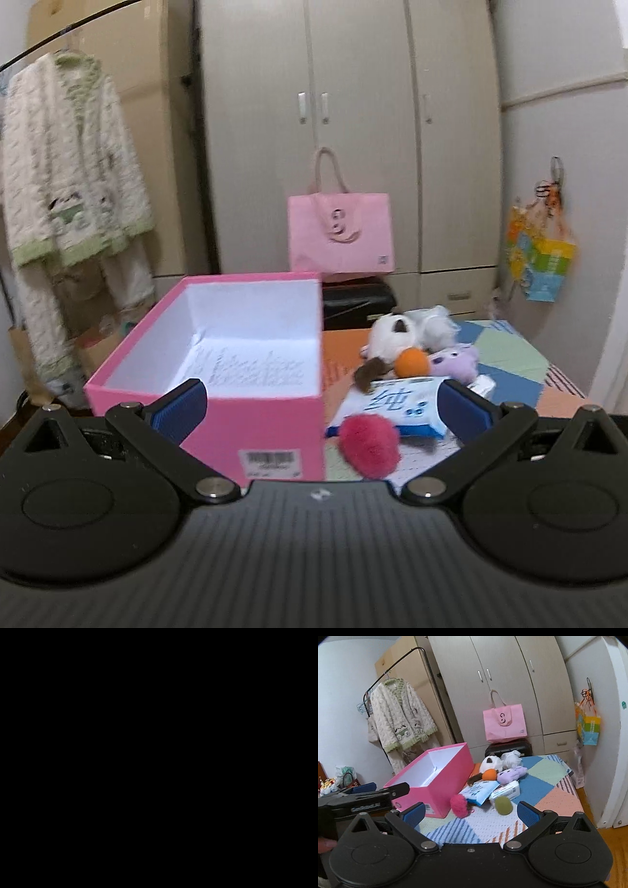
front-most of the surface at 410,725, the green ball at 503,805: The green ball at 503,805
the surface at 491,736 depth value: 108cm
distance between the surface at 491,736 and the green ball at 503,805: 84cm
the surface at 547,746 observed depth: 115cm
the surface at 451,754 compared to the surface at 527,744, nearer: The surface at 451,754
